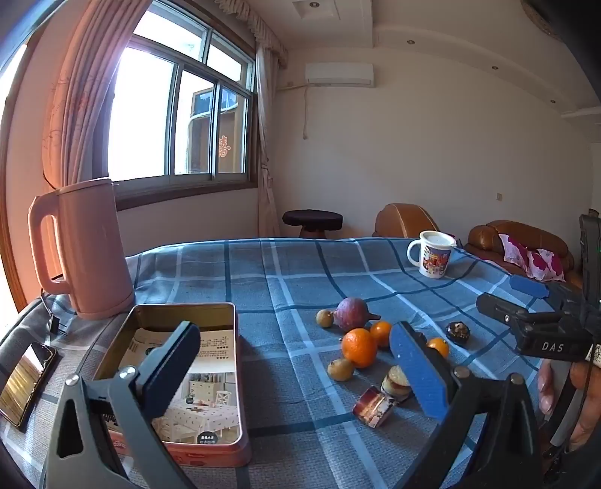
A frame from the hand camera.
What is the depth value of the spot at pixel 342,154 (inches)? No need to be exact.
92 in
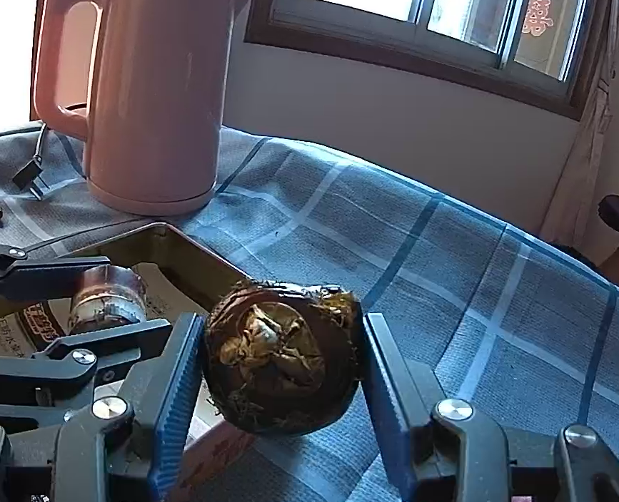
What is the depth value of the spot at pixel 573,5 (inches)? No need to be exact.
66 in
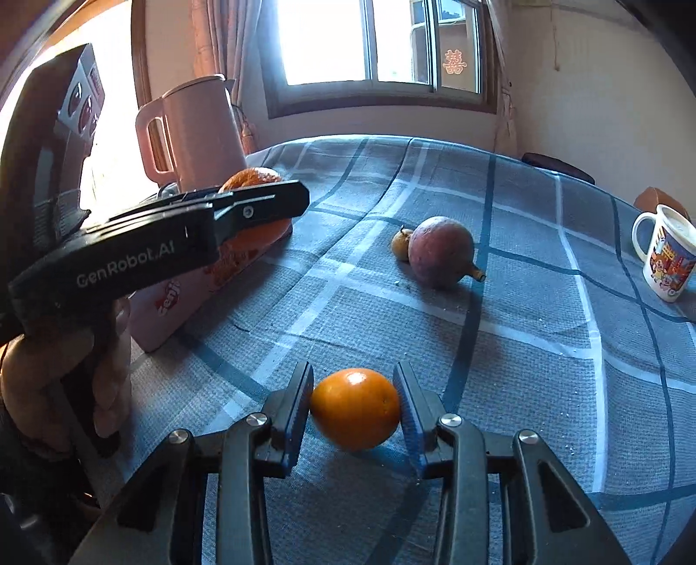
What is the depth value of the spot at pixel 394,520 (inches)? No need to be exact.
3 in
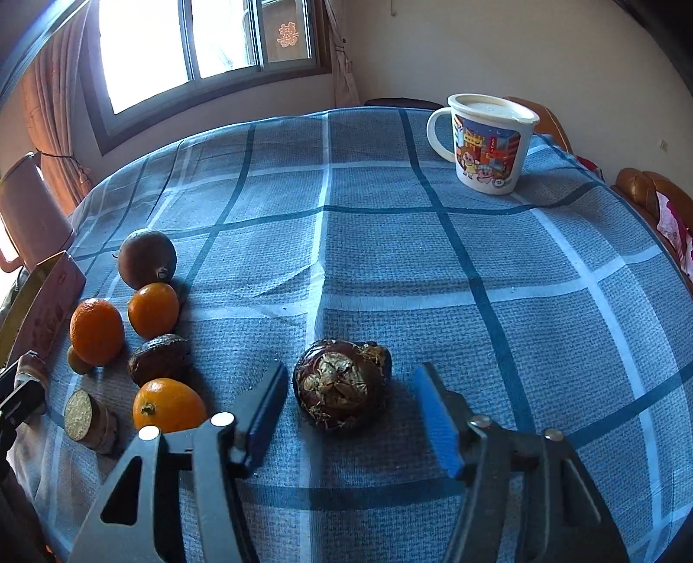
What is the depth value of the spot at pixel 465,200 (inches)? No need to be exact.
9 in
